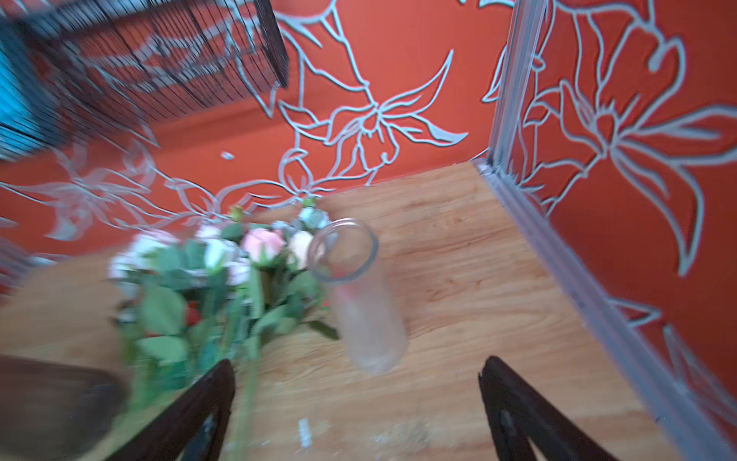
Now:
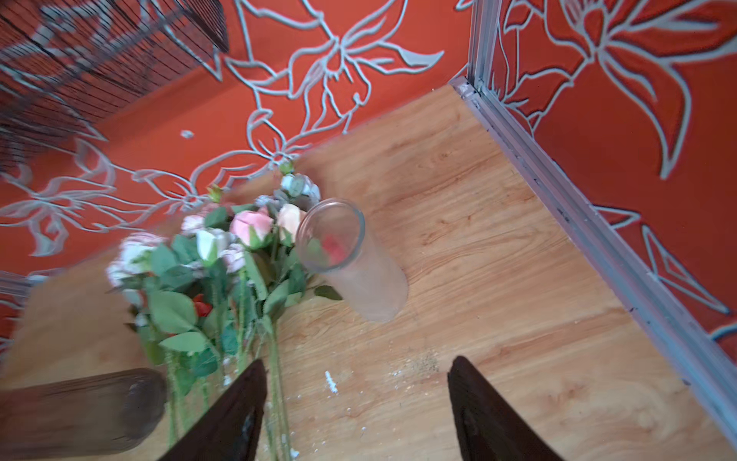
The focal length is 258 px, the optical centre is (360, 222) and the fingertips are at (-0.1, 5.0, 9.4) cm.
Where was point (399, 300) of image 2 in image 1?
[396, 352]
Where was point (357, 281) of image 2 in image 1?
[357, 313]
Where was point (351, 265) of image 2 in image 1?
[355, 285]
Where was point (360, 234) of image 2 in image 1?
[369, 256]
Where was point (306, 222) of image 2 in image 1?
[319, 237]
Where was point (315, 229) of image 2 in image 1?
[327, 245]
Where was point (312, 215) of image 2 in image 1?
[326, 232]
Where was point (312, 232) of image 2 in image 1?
[323, 247]
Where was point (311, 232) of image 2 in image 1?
[322, 247]
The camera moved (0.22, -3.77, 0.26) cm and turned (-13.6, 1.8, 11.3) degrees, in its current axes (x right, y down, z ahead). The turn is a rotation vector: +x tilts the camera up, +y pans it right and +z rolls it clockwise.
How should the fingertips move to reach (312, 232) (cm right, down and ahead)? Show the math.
Match in image 1: (323, 247)
Lens distortion: small
Without the rotation = (323, 247) rotated by (13.6, -1.8, -11.3) degrees = (314, 193)
Shift in y = 193 - 232 = -39 px
Pixels from centre = 193 - 222 = -29 px
Depth = (focal length * move down - pixels from centre * move ahead) / shift = (258 * (-3.77) - (-29) * 0.26) / (-39) = (-972.66 - (-7.54)) / (-39) = -965.12 / (-39) = 24.7 cm
Right of the camera = (x - centre x) * depth / focal length = (312 - 360) * 24.7 / 258 = -4.6 cm
Down from the camera = (y - centre y) * depth / focal length = (232 - 222) * 24.7 / 258 = 1.0 cm
From the fingertips = (right, down, depth) - fingertips = (-4.6, 1.0, 24.7) - (-0.1, 5.0, 9.4) = (-4.5, -4.0, 15.3) cm
Is that point where the fingertips would close? no
